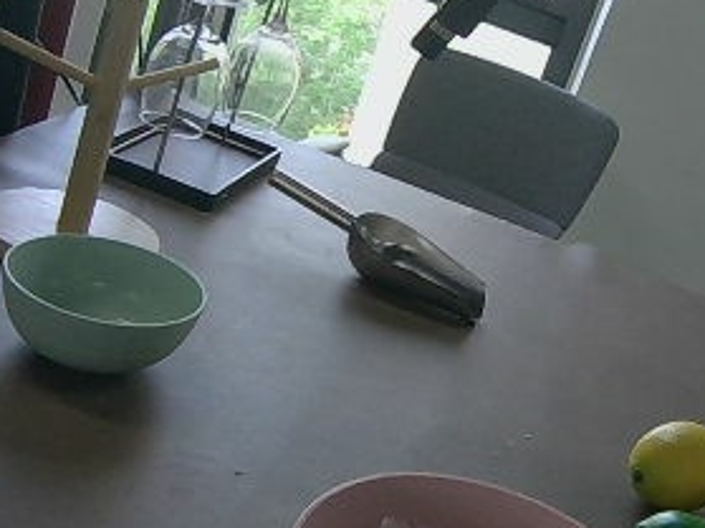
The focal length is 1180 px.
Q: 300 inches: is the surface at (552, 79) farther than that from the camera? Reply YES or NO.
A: NO
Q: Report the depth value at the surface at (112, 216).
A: 104.2 centimeters
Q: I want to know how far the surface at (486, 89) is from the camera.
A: 228.5 centimeters
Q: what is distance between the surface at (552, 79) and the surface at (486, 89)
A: 49.6 centimeters
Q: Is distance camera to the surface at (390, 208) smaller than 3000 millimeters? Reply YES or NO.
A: YES
